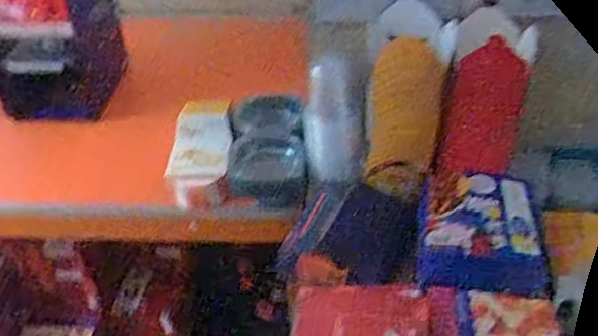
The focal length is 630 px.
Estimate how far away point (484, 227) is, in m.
0.902
